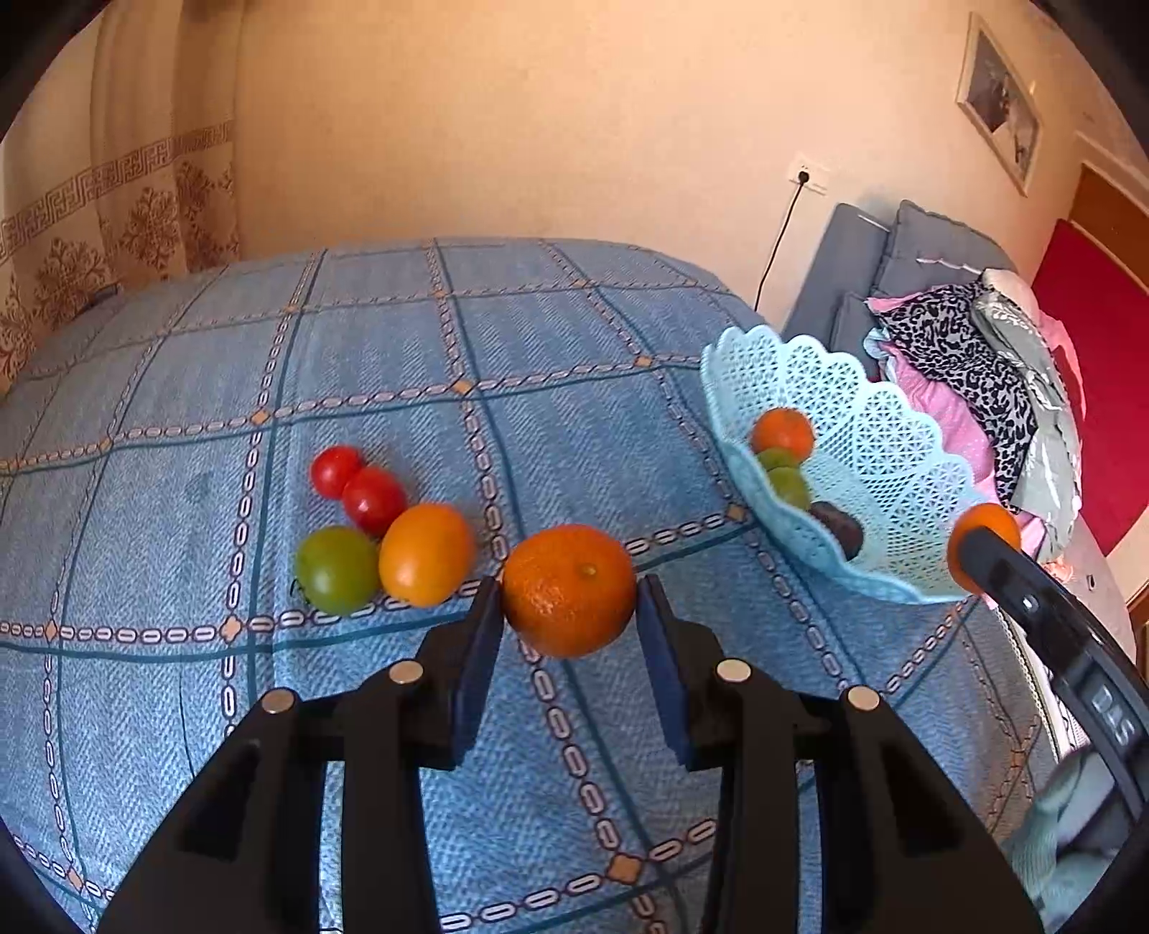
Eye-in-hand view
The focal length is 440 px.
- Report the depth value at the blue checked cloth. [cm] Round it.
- 26cm
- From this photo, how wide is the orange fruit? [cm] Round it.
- 4cm
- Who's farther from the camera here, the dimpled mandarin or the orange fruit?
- the orange fruit
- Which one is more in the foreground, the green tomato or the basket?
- the green tomato
